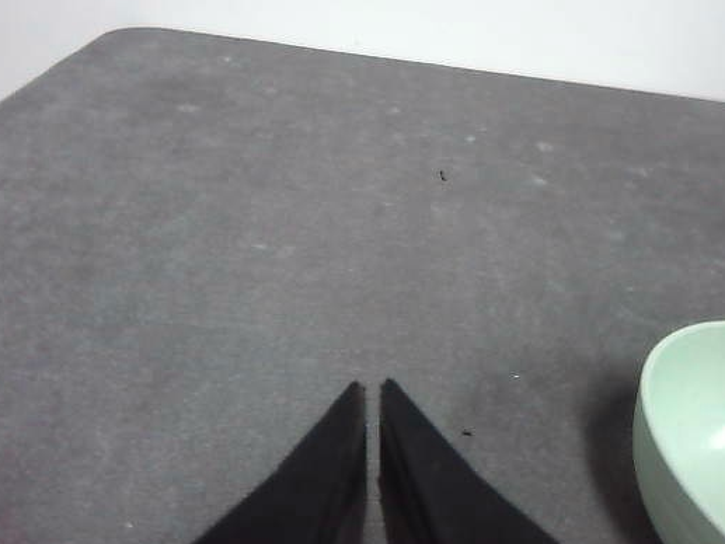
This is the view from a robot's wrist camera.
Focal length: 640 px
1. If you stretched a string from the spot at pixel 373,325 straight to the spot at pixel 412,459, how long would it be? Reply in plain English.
Close to 237 mm.
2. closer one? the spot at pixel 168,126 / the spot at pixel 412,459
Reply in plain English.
The spot at pixel 412,459 is the nearer one.
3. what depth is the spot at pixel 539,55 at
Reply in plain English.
The spot at pixel 539,55 sits about 701 mm away.
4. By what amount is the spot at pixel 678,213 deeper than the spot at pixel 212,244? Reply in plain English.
102 mm behind.
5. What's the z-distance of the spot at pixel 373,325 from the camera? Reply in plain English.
Roughly 328 mm from the viewpoint.
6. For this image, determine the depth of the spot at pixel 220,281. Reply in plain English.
Somewhere near 345 mm.
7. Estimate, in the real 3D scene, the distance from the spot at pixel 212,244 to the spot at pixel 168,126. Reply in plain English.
Roughly 170 mm in a straight line.
